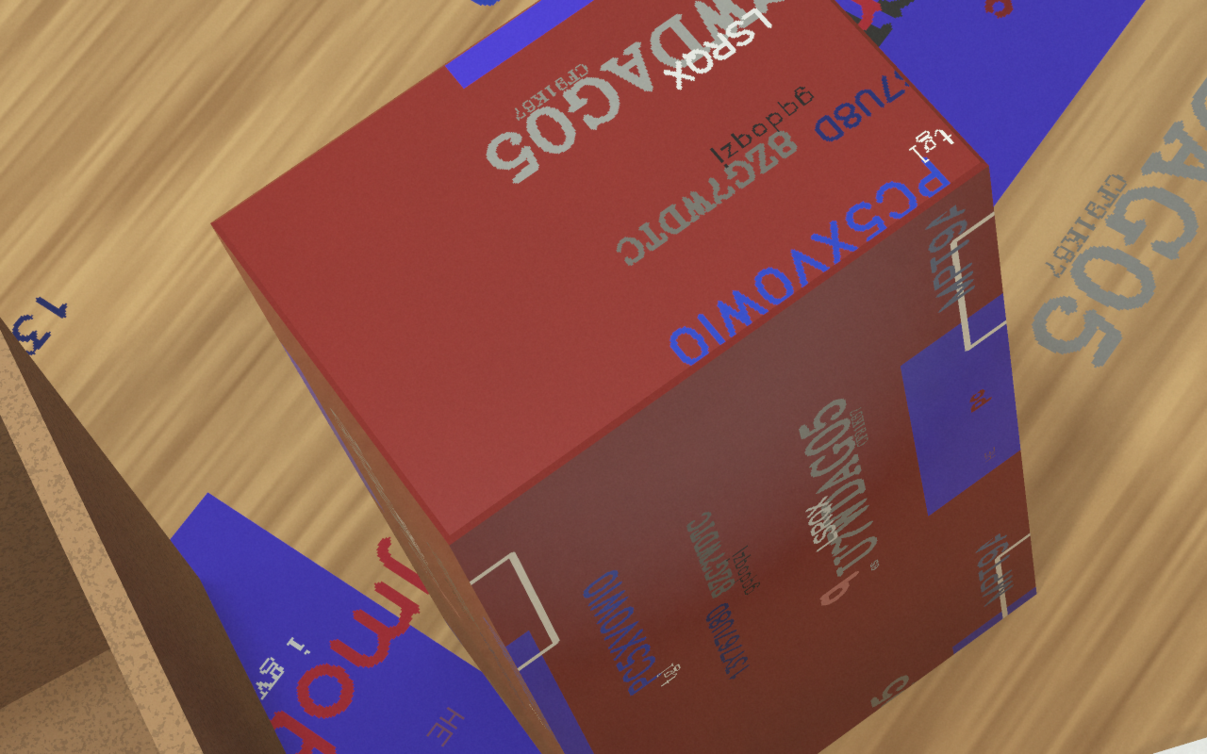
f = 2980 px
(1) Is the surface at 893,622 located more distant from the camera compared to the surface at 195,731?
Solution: yes
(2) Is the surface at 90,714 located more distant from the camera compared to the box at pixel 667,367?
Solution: yes
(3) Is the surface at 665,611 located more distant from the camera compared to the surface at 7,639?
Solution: no
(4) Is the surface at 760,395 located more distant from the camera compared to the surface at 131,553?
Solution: no
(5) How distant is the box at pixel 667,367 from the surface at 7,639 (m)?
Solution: 0.199 m
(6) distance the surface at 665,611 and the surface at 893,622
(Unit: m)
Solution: 0.074 m
